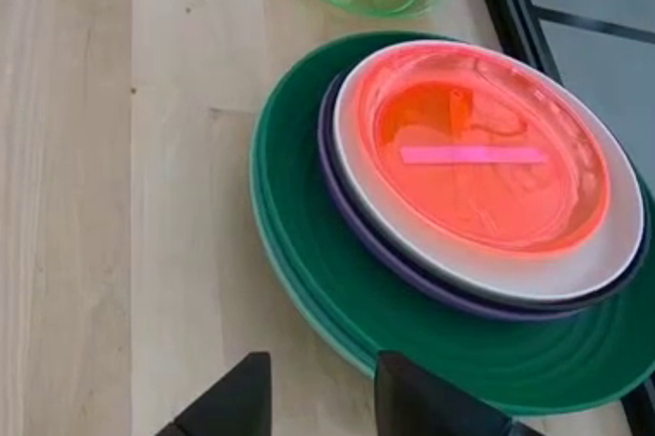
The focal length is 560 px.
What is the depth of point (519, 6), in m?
0.479
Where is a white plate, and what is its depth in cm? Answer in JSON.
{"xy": [552, 280], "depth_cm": 28.1}
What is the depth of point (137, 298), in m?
0.290
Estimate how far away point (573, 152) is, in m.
0.336
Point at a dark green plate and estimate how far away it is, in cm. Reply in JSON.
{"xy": [564, 366], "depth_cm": 28.3}
